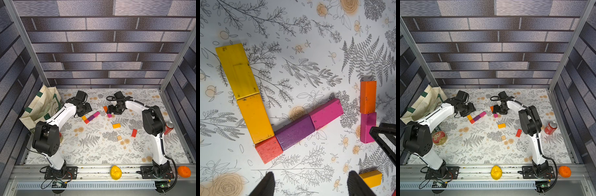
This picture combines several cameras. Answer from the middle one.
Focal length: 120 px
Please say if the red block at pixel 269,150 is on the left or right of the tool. left
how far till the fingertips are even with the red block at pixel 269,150 around 7.0 cm
